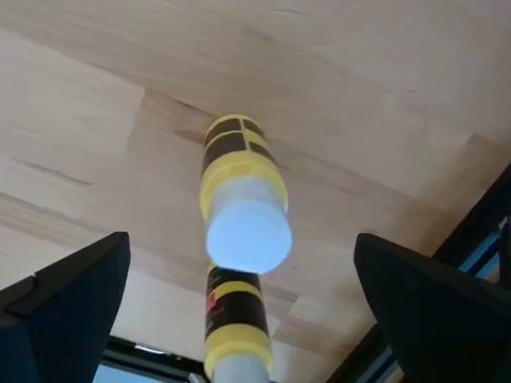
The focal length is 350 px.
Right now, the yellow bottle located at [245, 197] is 1.6 cm from the gripper tips.
